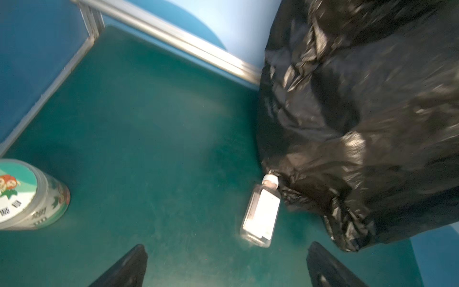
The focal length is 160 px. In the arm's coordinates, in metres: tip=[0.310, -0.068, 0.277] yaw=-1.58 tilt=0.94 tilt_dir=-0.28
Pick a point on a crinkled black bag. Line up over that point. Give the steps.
Crinkled black bag: at (357, 136)
Where the gripper would land: (178, 237)
Gap right in the image ≈ 0.191 m
Gap up in the image ≈ 0.114 m
Image right, in the arm's axes = (cos(yaw), sin(yaw)) = (cos(-1.58), sin(-1.58)) = (-0.009, -1.000)
Image up, in the arm's axes = (-sin(yaw), cos(yaw)) = (1.000, -0.009)
Move = gap right · image right + gap up · image up = 0.191 · (-0.009, -1.000) + 0.114 · (1.000, -0.009) = (0.112, -0.192) m
New position = tip + move = (0.310, -0.068) + (0.112, -0.192) = (0.422, -0.260) m
Length of the move = √(0.112² + (-0.192)²) = 0.222 m
Already lined up (within 0.02 m)? 0.222 ≥ 0.02, so no
